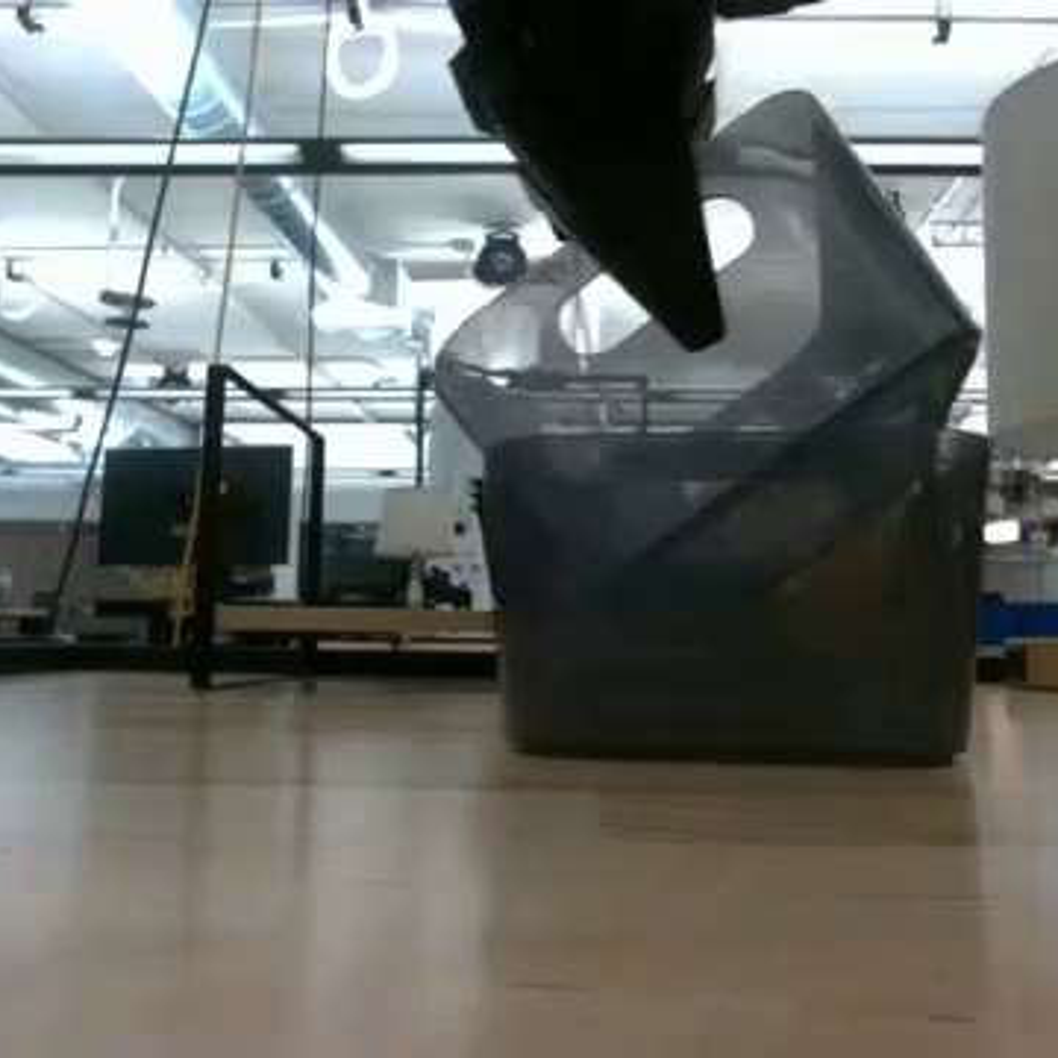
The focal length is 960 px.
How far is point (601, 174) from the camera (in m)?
0.237
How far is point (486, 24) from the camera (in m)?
0.247
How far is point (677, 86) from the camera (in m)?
0.229
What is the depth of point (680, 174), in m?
0.235
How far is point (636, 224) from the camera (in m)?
0.238
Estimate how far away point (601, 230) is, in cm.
23.8
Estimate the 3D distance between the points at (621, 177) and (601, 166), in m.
0.006
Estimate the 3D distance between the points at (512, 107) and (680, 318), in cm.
6.5
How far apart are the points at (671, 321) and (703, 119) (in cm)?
6.5
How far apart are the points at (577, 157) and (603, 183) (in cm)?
0.9
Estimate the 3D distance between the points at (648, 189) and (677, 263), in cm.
1.9
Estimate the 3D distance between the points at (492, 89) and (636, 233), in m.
0.047
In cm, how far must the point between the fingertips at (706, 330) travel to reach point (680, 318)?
0.9
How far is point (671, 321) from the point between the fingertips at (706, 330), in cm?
0.9
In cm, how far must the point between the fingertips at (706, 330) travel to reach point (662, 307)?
1.4
